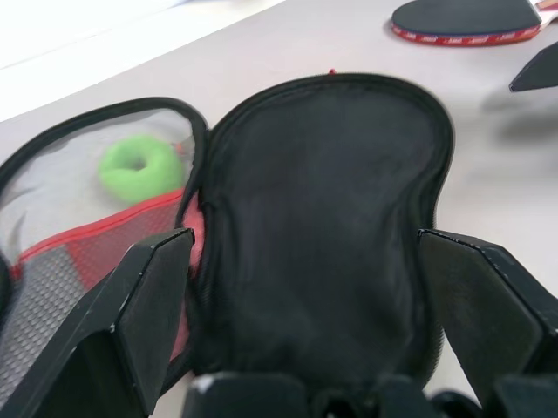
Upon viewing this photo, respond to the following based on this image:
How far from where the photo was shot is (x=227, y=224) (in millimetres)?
199

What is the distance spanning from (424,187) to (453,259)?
0.395 feet

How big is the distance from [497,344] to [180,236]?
0.079 m

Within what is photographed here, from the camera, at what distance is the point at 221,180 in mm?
220

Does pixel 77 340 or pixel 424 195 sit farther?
pixel 424 195

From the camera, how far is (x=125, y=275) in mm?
69

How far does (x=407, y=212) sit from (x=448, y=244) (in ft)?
0.327

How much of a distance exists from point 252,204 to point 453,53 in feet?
0.875

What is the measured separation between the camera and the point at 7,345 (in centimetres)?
15.4

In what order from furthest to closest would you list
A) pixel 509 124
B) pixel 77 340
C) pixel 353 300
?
1. pixel 509 124
2. pixel 353 300
3. pixel 77 340

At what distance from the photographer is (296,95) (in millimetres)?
273

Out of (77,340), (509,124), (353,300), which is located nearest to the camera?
(77,340)

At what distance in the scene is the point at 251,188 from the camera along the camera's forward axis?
216 millimetres

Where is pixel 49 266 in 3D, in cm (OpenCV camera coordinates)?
(-12.1, 3.0, 17.9)

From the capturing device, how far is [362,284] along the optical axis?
0.164m

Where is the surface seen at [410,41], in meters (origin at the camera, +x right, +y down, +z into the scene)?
(0.138, -0.179, 0.359)

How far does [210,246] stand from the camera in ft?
0.615

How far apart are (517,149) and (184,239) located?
0.225 m

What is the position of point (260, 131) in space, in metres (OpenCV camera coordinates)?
(-0.014, -0.057, 0.251)

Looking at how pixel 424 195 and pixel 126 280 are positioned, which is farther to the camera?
pixel 424 195

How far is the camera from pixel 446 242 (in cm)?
8.9

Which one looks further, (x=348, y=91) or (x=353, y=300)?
(x=348, y=91)

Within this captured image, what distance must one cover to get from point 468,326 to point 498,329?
0.010 m
